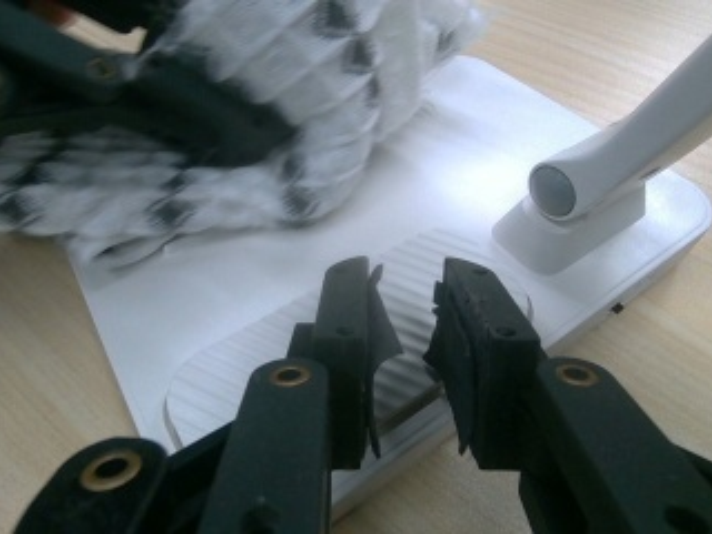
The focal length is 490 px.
The camera is separated from the spot at pixel (x=470, y=170) by 14.6 centimetres.
The camera is separated from the spot at pixel (x=701, y=150) by 18.6 centimetres.
The camera is separated from the spot at pixel (x=159, y=81) by 10.6 centimetres.
